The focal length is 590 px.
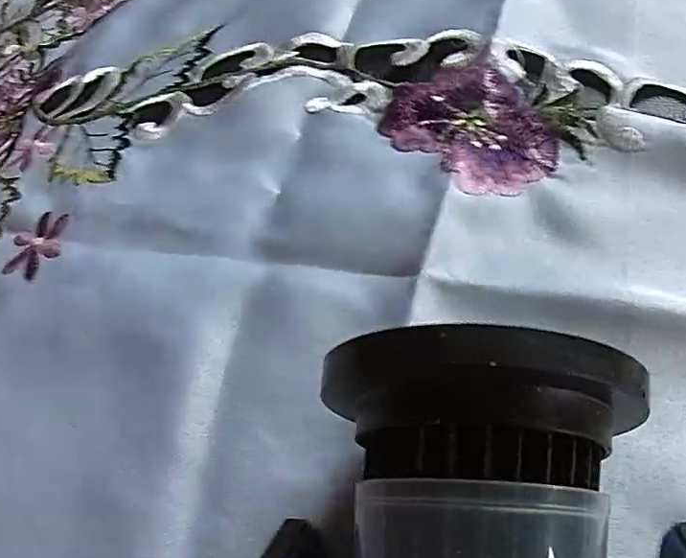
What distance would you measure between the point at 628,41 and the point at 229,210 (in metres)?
0.15

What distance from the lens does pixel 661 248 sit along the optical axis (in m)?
0.14

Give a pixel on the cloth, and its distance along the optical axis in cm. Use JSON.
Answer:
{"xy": [130, 374], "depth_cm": 15.0}

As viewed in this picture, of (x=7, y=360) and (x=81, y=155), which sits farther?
(x=81, y=155)

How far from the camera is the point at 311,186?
0.17m

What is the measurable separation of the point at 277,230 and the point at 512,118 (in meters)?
0.08

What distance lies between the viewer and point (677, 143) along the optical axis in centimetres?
16.0

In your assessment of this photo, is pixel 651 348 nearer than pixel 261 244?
Yes

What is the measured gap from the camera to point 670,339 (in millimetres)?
126

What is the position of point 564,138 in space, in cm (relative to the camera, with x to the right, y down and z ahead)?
(6.5, -4.5, 16.8)

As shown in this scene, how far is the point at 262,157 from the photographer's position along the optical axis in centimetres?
18.6

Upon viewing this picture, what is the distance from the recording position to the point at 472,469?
0.264 ft

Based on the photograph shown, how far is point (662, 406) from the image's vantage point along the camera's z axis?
11.8 centimetres

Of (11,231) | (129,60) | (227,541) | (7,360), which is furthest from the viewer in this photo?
(129,60)

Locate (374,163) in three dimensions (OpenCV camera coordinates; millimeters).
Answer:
(8, -34, 174)

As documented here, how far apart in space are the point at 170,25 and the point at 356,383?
23.2cm

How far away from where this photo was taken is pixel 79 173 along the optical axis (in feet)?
0.67

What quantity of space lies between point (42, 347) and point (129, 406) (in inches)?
1.65
